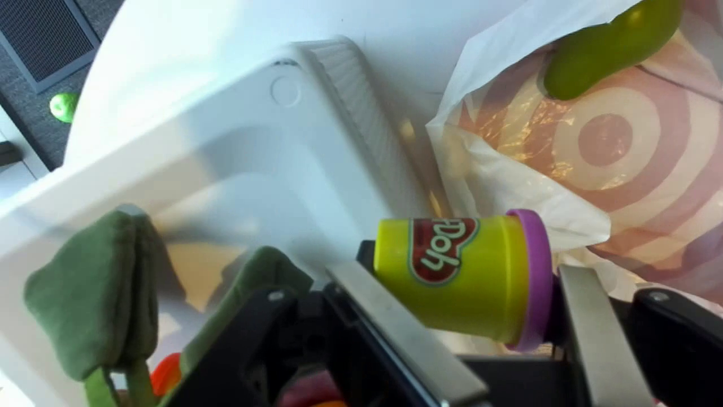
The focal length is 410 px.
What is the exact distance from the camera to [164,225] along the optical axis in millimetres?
225

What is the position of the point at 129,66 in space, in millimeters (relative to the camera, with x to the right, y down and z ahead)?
(-201, -120, 355)

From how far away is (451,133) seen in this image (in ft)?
0.92

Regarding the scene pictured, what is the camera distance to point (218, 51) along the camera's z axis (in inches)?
13.63

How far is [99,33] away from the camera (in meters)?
1.10

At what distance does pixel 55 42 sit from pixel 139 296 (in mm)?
1268

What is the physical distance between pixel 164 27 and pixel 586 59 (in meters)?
0.33

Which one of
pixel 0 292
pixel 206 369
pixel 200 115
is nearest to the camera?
pixel 206 369

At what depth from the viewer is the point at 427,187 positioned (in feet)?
1.20

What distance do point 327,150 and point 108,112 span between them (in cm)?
27.7

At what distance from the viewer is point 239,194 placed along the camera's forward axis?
0.705 feet

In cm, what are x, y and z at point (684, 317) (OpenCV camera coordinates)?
(8.6, 3.0, 11.1)

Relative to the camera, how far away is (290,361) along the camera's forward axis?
0.367 feet

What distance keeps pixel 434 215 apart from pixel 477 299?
0.705ft

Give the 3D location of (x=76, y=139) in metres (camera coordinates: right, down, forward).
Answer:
(-0.262, -0.060, 0.379)

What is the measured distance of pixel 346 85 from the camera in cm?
22.6

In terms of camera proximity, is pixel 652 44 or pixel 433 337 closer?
pixel 433 337

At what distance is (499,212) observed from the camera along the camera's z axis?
0.916ft

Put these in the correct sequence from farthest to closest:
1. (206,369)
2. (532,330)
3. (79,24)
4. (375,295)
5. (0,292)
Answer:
(79,24) > (0,292) > (532,330) > (375,295) > (206,369)

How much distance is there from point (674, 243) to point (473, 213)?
214 millimetres

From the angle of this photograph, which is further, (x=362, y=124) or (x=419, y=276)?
(x=362, y=124)

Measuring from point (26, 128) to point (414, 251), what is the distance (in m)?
1.46

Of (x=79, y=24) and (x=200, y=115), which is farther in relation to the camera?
(x=79, y=24)
